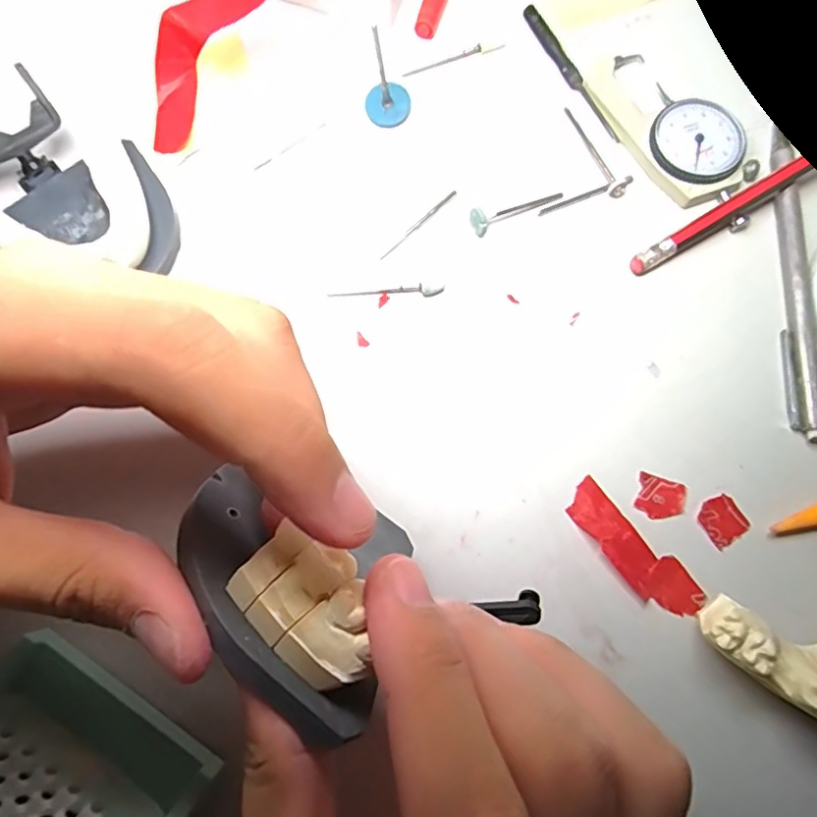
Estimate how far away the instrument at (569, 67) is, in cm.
24.4
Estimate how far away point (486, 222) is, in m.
0.222
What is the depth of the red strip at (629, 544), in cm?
19.6
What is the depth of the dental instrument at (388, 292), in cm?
22.0
